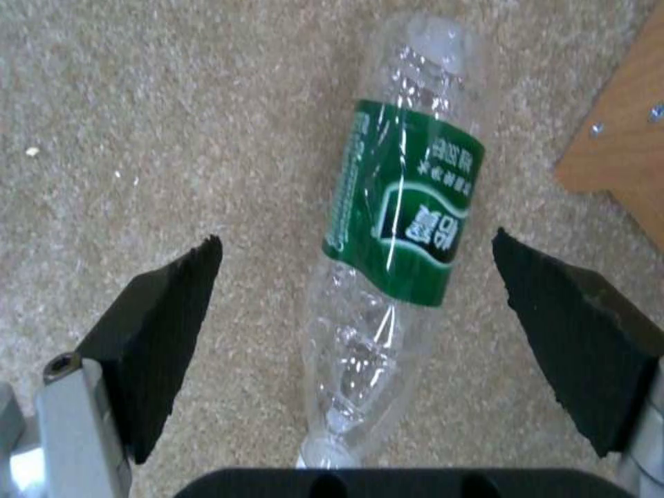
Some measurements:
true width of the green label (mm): 56
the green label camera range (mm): 134
